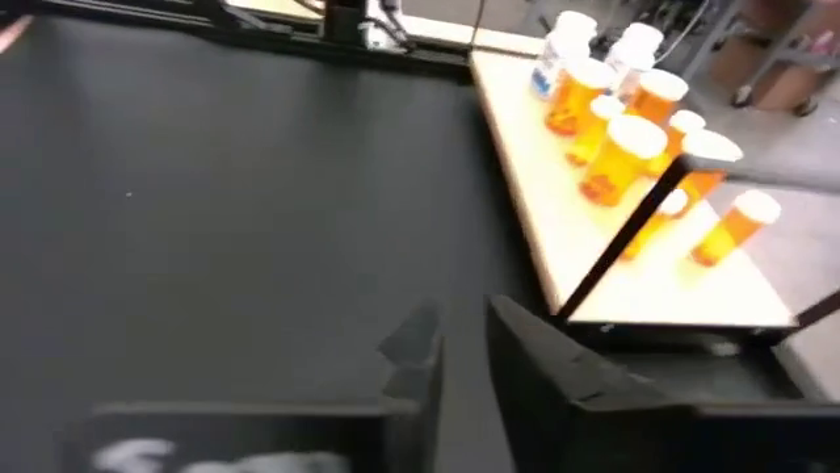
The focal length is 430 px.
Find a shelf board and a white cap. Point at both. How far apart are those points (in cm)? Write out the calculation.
Shelf board: pixel (658, 289), depth ≈ 32.0 cm
White cap: pixel (637, 135), depth ≈ 34.3 cm
Offset across the image ≈ 12.2 cm
Depth offset = 34.3 − 32.0 = 2.3 cm
Distance = √(offset across the image² + depth offset²) = √(12.2² + 2.3²) = 12.4 cm
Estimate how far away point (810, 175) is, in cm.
241.4
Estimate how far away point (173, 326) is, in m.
0.275
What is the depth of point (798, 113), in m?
2.990
